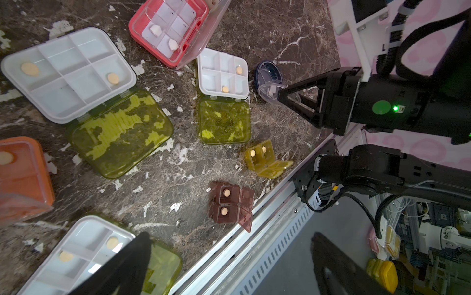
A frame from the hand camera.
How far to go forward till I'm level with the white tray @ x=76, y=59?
The remaining forward travel before the fingers are even with the white tray @ x=76, y=59 is 12.7 cm.
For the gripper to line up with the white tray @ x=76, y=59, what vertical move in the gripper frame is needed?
In end-effector coordinates, the vertical delta from the gripper's pointing axis to the white tray @ x=76, y=59 is 8.7 cm up.
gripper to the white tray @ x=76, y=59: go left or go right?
To bring the tool in line with the white tray @ x=76, y=59, nudge it left.
